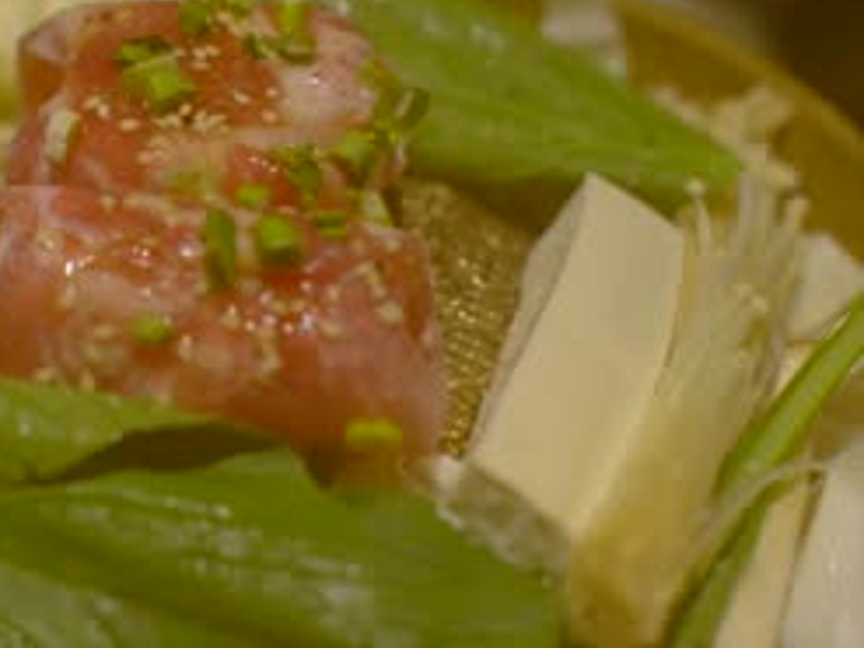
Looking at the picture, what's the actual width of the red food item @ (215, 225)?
7.5 cm.

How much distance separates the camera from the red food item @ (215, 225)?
45.1 cm.

